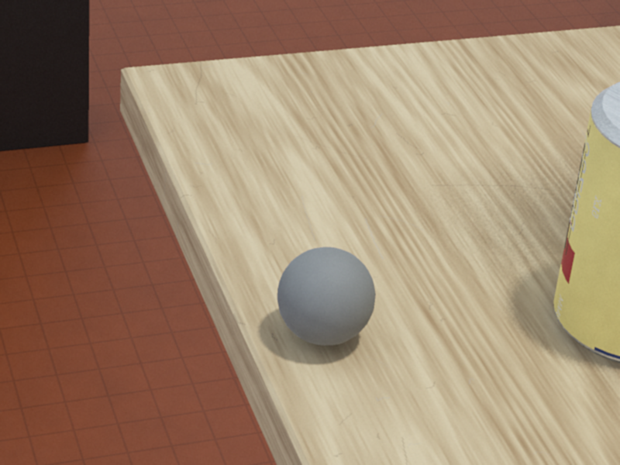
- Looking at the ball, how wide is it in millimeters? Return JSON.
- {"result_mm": 42}
